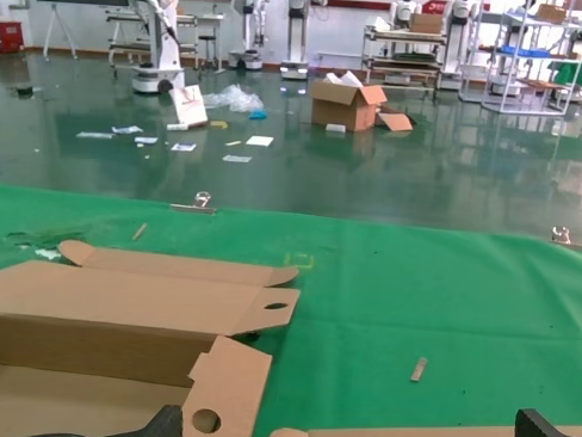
how far away is the point at x=184, y=80 from the point at x=51, y=2
(a) 145 cm (b) 207 cm (c) 424 cm (d) 296 cm
-> b
Check: the point at x=104, y=105 nearer than 210 cm to camera?
(a) Yes (b) No
-> b
How far away does the point at x=36, y=192 sit from the point where this was shot?
(a) 80 cm (b) 39 cm (c) 19 cm (d) 9 cm
-> a
Find the distance between the point at x=39, y=371 and the camera.
(a) 43 cm (b) 84 cm
-> a
How much distance separates the camera from the point at x=505, y=197?
(a) 287 cm (b) 66 cm (c) 107 cm (d) 175 cm
-> a
Where along the depth axis is the point at x=184, y=80, counting from the camera?
(a) 283 cm (b) 523 cm (c) 153 cm
-> b
